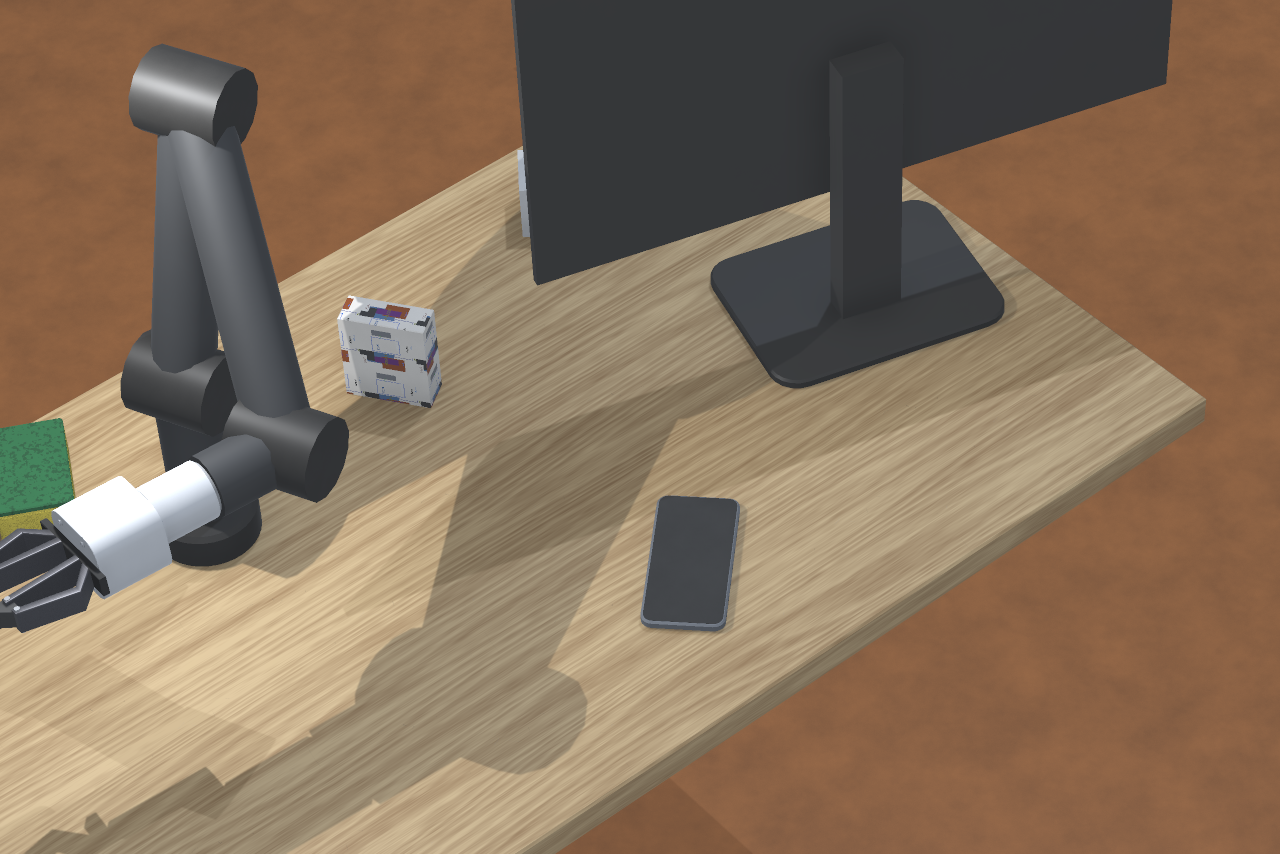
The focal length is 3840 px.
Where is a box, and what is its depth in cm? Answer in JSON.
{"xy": [389, 351], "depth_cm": 321.5}
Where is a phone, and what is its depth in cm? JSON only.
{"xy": [690, 563], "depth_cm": 310.3}
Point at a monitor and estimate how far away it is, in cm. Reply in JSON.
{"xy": [796, 126], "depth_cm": 315.5}
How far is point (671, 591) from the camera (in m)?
3.08
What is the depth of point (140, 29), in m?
4.93
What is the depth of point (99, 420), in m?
3.26
